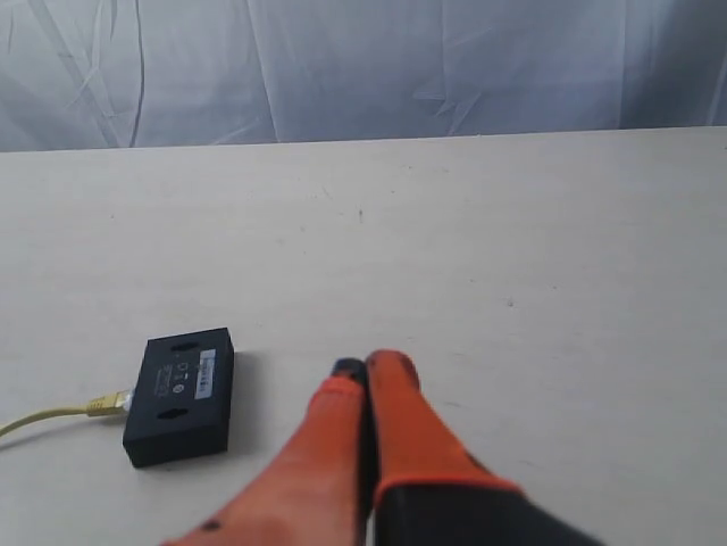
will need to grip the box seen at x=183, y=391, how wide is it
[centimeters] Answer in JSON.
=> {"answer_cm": 6}
